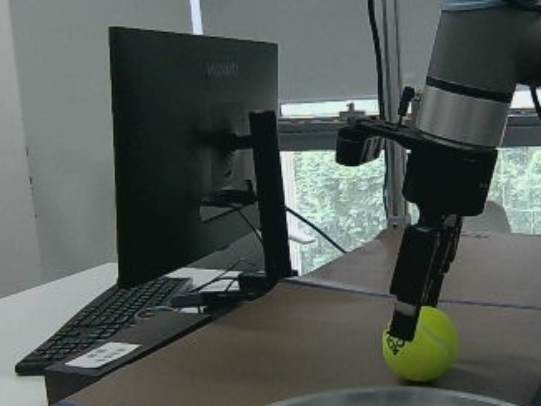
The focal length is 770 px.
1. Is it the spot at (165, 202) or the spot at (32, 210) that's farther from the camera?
the spot at (32, 210)
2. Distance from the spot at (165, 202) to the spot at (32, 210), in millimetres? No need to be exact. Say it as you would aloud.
one thousand three hundred twenty-six millimetres
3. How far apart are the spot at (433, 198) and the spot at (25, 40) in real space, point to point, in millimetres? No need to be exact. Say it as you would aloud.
one thousand eight hundred thirty-nine millimetres
